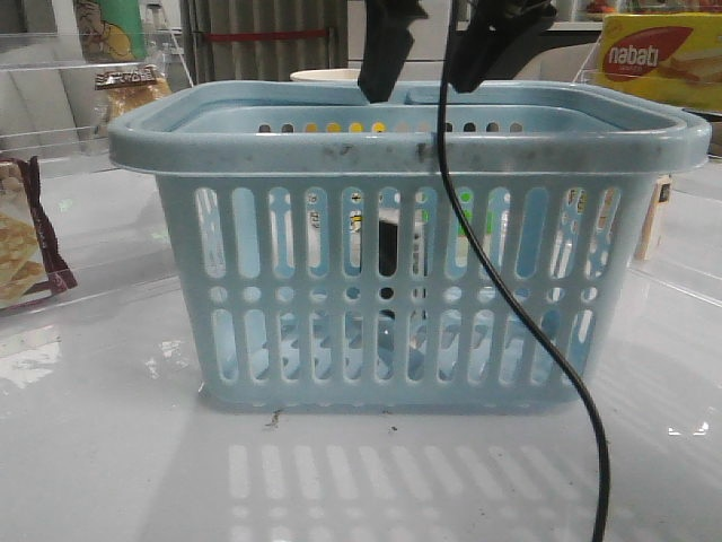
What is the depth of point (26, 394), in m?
0.378
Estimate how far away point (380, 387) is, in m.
0.344
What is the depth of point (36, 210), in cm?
47.6
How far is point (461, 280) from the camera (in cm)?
30.8
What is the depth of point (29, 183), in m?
0.475
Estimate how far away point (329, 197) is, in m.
0.288
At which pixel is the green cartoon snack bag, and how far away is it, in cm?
(109, 31), 58.7 cm
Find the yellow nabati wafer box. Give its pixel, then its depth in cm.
(675, 59), 58.6 cm
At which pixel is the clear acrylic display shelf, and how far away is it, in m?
(680, 242), 0.622 m
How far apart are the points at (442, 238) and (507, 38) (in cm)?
14.2
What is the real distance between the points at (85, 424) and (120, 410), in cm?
2.2
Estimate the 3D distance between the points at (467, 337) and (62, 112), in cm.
160.5
